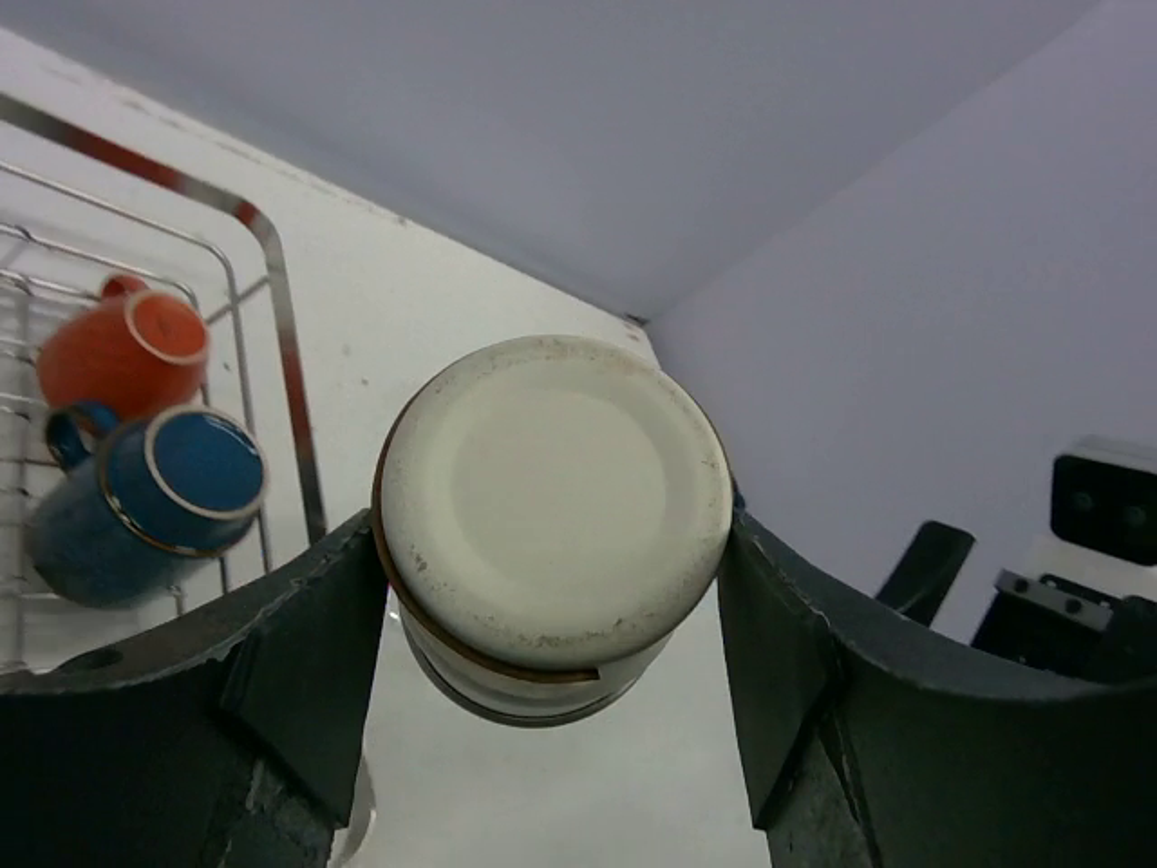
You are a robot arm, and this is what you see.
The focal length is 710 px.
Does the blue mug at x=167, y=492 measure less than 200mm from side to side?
Yes.
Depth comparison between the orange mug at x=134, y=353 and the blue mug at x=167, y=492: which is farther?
The orange mug.
